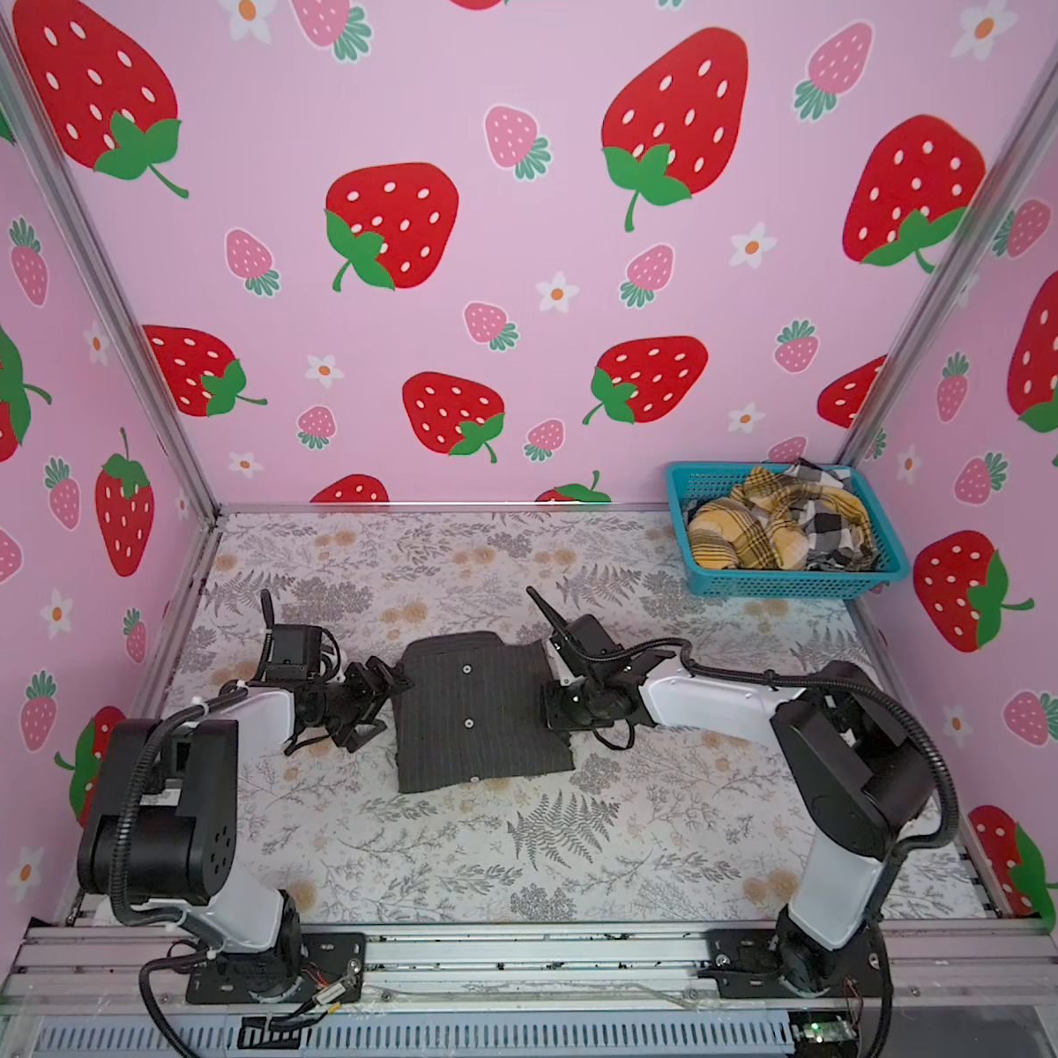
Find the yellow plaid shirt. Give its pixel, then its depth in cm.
(763, 522), 108.1 cm
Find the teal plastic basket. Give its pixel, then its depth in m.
(690, 483), 1.179 m
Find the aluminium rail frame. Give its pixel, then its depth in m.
(67, 968), 0.766 m
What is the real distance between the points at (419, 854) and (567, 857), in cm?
19.3
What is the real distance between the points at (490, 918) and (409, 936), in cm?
10.1
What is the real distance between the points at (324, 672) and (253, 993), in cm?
36.9
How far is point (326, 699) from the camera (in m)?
0.818
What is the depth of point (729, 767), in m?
0.913
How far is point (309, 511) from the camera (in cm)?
124.1
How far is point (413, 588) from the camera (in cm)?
112.2
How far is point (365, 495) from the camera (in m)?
1.258
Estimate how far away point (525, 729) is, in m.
0.927
